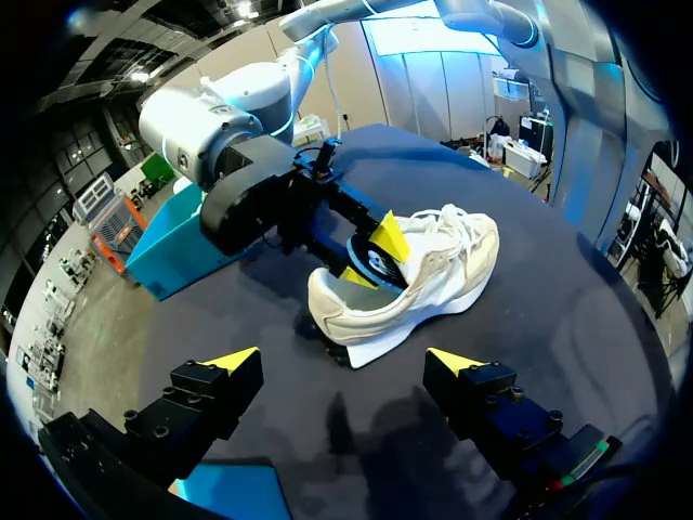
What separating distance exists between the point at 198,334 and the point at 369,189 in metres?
0.484

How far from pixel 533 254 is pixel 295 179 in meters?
0.371

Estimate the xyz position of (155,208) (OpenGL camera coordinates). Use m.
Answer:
(-4.771, 1.440, -4.187)

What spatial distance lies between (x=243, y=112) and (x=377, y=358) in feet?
1.022

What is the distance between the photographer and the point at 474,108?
76.14 inches

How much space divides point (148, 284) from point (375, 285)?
0.548 m

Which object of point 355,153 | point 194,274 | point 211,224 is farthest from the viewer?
point 355,153

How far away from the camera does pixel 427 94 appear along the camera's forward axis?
176.8cm

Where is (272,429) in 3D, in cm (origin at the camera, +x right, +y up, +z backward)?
(-8.8, -20.1, -21.8)

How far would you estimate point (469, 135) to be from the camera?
2.198 m

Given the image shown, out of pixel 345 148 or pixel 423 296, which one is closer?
pixel 423 296

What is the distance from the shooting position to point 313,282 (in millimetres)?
212

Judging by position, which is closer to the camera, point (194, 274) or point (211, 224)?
point (211, 224)

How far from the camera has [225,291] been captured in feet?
1.342

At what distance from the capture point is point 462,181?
0.459 m

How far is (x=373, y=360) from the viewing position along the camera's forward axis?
10.10 inches

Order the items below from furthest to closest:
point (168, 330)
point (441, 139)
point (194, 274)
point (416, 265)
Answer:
point (441, 139) > point (194, 274) > point (168, 330) > point (416, 265)

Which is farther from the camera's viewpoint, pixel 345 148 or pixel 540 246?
pixel 345 148

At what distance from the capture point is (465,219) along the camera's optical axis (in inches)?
9.96

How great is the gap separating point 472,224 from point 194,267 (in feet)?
1.750

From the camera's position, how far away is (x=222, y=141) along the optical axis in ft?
0.550

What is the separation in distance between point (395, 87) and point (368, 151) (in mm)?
1696

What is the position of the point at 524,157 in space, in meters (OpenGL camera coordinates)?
(1.754, 1.050, -1.521)
